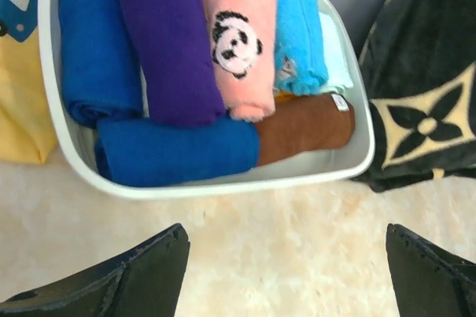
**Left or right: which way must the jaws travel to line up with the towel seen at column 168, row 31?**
left

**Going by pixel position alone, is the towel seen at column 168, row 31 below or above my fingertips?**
above

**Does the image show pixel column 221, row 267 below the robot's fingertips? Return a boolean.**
true

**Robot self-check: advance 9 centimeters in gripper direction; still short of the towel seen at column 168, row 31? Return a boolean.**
true

